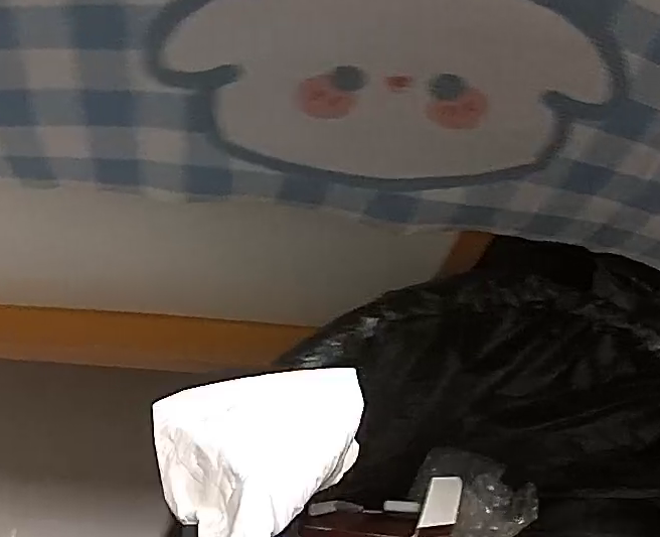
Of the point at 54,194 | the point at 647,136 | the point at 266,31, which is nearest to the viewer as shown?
the point at 266,31

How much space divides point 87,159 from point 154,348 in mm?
156

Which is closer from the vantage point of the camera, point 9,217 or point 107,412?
point 9,217

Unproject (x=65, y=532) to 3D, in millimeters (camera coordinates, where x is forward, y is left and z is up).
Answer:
(399, 195, -192)

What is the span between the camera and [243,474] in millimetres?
111

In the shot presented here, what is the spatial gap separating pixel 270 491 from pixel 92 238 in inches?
7.50

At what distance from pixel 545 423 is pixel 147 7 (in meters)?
0.266

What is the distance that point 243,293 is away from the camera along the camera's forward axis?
305mm

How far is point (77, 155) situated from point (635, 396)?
0.258m

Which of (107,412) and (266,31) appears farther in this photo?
(107,412)

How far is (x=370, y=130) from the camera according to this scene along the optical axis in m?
0.178

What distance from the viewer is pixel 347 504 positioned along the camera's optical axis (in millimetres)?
344

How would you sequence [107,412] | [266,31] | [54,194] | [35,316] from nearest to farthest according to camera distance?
[266,31] → [54,194] → [35,316] → [107,412]

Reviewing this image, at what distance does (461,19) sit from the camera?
0.477 ft

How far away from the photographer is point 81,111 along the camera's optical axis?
16.6 cm

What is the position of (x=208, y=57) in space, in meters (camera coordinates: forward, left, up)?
(0.154, 0.029, 0.056)

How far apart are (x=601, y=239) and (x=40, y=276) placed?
25.6 cm

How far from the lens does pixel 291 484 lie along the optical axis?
0.369 ft

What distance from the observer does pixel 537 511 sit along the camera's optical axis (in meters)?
0.329

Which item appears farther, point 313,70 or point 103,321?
point 103,321

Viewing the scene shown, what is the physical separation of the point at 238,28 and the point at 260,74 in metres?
0.016

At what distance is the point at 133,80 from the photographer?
0.519 ft

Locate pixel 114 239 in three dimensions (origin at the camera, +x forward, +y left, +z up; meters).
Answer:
(0.265, 0.095, 0.015)
